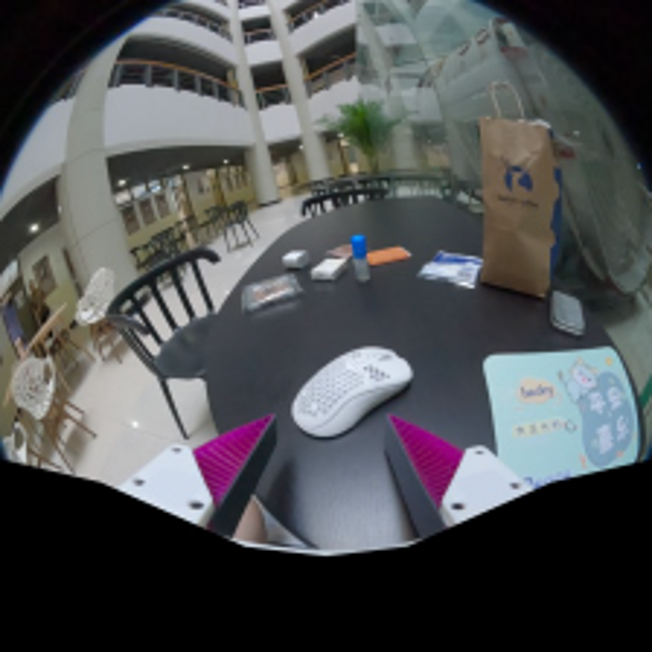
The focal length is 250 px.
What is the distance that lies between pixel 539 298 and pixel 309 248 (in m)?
0.57

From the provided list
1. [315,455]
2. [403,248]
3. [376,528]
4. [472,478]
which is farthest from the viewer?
[403,248]

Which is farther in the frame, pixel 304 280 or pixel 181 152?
pixel 181 152

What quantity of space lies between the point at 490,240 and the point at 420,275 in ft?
0.49

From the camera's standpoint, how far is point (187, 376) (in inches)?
31.02

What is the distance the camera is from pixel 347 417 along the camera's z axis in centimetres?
21.1

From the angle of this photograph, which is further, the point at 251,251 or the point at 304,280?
the point at 251,251

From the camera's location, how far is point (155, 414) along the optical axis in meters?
1.33

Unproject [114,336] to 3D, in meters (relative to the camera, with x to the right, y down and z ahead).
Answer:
(-2.688, 0.142, 2.378)

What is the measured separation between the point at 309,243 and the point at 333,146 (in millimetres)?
6825

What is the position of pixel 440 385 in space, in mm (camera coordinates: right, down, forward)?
(116, 61, 234)

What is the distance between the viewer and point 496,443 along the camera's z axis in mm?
164

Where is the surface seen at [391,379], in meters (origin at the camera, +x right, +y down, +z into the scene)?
(0.059, 0.050, 0.222)

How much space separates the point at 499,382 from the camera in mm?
213

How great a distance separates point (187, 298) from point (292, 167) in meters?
7.34

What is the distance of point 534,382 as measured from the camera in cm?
19.6

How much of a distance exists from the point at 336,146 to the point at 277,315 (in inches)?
284.46

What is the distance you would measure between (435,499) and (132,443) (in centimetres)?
181.2

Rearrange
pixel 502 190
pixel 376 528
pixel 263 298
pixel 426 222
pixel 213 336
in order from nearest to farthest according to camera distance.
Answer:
1. pixel 376 528
2. pixel 502 190
3. pixel 213 336
4. pixel 263 298
5. pixel 426 222

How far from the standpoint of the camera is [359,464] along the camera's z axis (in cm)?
18.6

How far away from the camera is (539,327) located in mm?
256

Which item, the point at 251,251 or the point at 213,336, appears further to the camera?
the point at 251,251

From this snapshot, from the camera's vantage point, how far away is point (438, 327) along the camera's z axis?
1.014 ft
